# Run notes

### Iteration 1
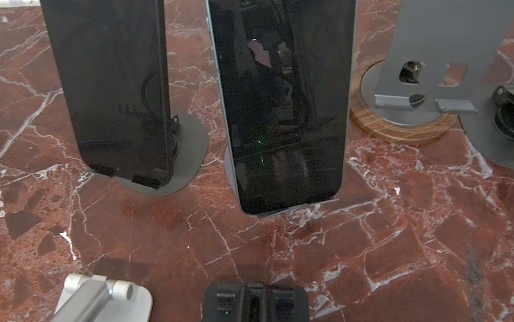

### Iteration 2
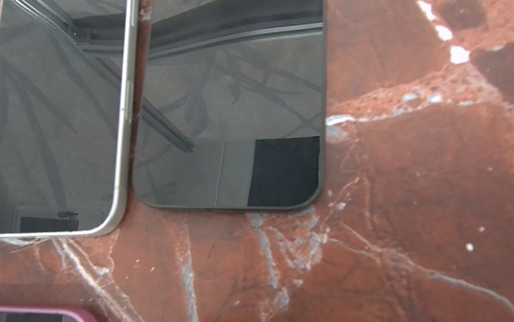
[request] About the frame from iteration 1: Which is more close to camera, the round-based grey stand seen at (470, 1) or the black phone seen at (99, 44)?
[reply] the black phone
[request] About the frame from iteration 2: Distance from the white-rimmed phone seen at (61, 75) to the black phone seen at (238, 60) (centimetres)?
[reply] roughly 8.0 centimetres
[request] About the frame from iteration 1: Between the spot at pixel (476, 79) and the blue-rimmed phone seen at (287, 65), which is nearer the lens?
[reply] the blue-rimmed phone seen at (287, 65)
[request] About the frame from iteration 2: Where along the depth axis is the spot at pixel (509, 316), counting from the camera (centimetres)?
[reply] roughly 9.5 centimetres
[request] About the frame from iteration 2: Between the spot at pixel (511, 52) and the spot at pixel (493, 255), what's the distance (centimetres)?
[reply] roughly 6.5 centimetres
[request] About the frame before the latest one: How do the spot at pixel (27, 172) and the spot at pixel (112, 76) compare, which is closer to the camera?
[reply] the spot at pixel (112, 76)
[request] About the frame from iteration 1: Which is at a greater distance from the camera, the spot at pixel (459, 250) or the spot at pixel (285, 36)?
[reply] the spot at pixel (459, 250)
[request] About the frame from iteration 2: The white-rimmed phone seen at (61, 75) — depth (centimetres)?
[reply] roughly 13.9 centimetres
